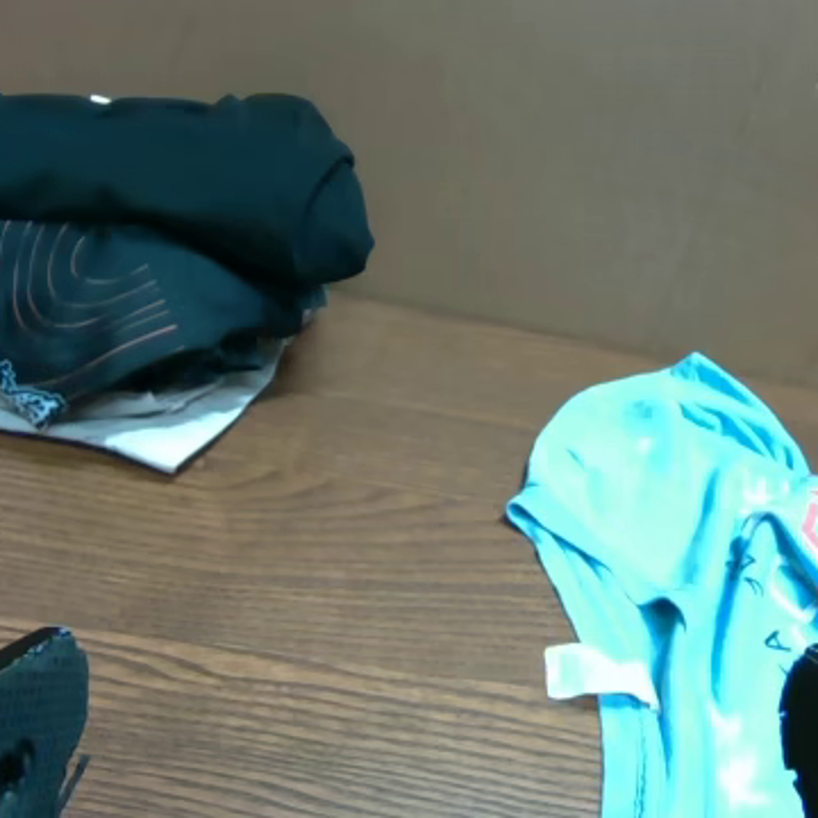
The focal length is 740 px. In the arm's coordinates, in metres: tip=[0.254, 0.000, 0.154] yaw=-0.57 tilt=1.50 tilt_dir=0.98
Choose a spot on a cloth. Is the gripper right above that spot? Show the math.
Cloth: pixel (228, 171)
Where the gripper would land: below the picture
Error right in the picture ≈ -0.106 m
Error up in the picture ≈ 0.331 m
Picture right, in the arm's axes = (cos(yaw), sin(yaw)) = (cos(-0.57), sin(-0.57)) = (0.842, -0.540)
Picture up, in the arm's axes = (-sin(yaw), cos(yaw)) = (0.540, 0.842)
Move = error right × picture right + error up × picture up = -0.106 × (0.842, -0.540) + 0.331 × (0.540, 0.842) = (0.089, 0.336) m
Target = tip + move = (0.254, 0.000) + (0.089, 0.336) = (0.343, 0.336) m
Distance to move = √(0.089² + 0.336²) = 0.348 m
Lined up (within 0.02 m)? 0.348 ≥ 0.02, so no
